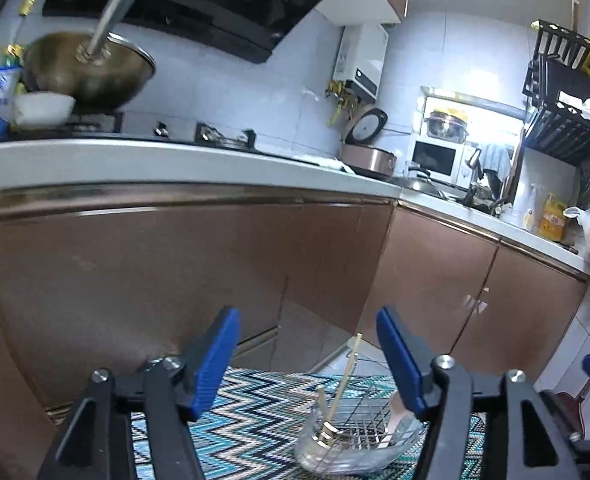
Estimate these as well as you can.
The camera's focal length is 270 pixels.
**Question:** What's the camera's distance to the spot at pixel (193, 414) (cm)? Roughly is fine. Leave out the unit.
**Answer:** 6

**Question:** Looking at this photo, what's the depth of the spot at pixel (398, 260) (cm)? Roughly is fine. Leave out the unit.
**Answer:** 102

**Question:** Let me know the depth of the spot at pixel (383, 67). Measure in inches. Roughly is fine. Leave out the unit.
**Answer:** 56

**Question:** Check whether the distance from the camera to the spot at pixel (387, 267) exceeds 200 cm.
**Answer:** Nope.

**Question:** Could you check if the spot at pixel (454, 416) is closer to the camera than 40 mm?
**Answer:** Nope.

